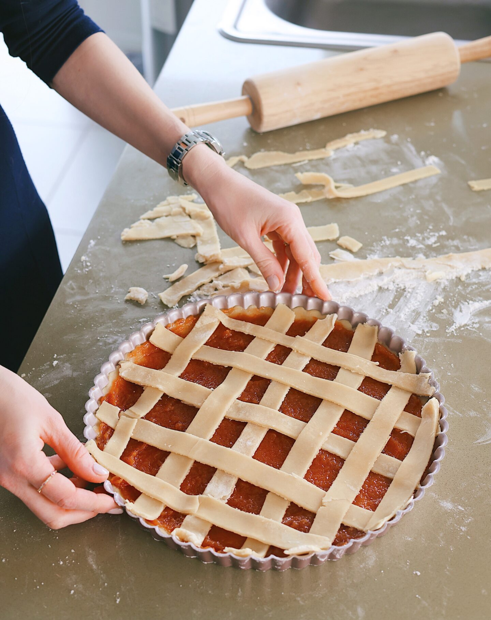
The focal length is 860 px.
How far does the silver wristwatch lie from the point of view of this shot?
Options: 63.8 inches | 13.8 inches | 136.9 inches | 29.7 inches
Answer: 29.7 inches
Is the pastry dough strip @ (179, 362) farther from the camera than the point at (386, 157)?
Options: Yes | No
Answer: No
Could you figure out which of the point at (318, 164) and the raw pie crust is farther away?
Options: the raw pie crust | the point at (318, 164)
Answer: the point at (318, 164)
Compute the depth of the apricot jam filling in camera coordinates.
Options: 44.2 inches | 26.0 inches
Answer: 26.0 inches
